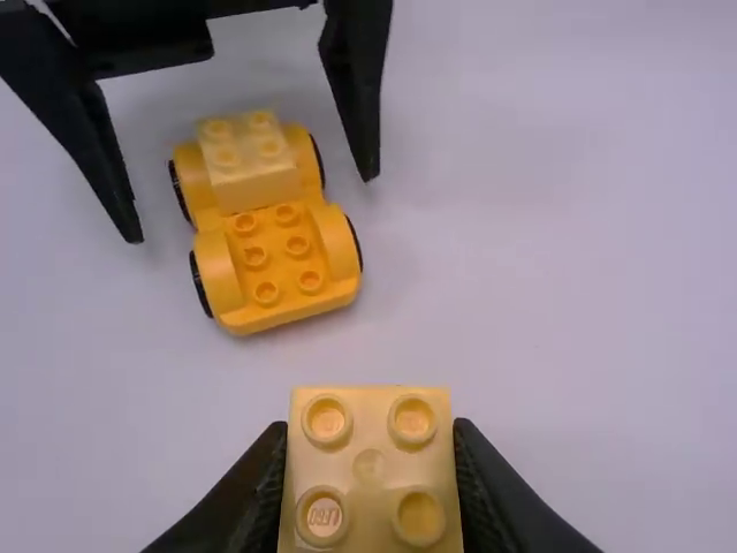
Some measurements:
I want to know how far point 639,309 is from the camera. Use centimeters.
Looks like 19.6 cm.
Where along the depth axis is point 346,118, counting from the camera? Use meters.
Looks like 0.198 m.
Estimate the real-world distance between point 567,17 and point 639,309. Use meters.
approx 0.232 m
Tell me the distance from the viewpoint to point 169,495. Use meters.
It's 0.146 m away.
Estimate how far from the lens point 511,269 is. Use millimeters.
Somewhere near 201 mm.
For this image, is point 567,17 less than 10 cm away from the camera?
No.
